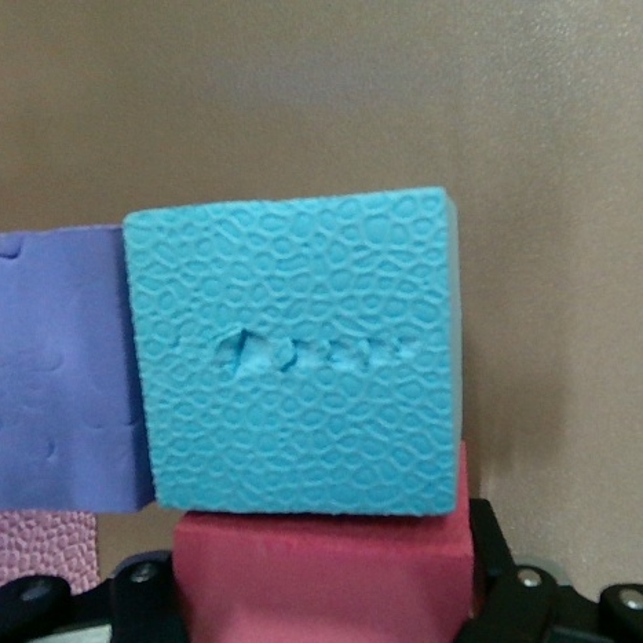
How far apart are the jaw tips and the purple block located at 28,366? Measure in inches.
4.0

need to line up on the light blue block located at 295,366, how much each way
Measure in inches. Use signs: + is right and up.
-0.2, 2.5

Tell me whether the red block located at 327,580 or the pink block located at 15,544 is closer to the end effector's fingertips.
red block

